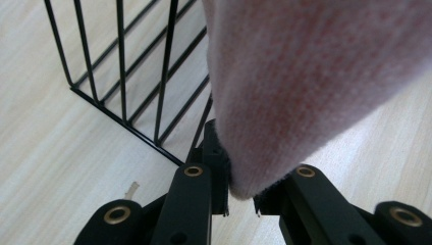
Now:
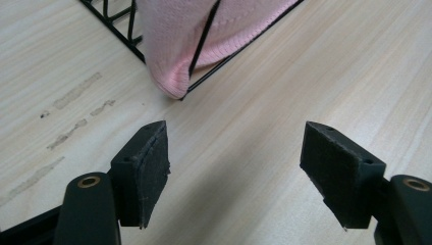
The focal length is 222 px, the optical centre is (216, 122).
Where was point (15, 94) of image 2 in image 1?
[67, 222]
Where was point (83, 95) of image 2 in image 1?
hidden
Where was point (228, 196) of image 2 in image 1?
out of view
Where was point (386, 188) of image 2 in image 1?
on the gripper
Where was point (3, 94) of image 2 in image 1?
[56, 225]
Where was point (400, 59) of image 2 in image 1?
[408, 100]
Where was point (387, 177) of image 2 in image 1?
hidden
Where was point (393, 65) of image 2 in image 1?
[402, 108]
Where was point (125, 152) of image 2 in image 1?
on the gripper
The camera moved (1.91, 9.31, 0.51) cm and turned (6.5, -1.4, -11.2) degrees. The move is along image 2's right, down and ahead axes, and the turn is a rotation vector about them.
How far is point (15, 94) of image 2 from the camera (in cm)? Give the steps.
In image 1: (67, 222)
Lens distortion: small
Without the rotation = (67, 222) rotated by (-6.5, 1.4, 11.2) degrees = (48, 219)
Parallax in y = 219 - 94 = 125 px
Pixels from centre = 219 - 122 = 97 px
Depth = (focal length × move down - pixels from centre × move ahead) / parallax = (222 × 9.31 - 97 × 0.51) / 125 = (2066.82 - 49.47) / 125 = 2017.35 / 125 = 16.1 cm
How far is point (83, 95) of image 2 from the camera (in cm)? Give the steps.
In image 1: hidden, so can't triangulate
Depth by eye ≈ 16.2 cm
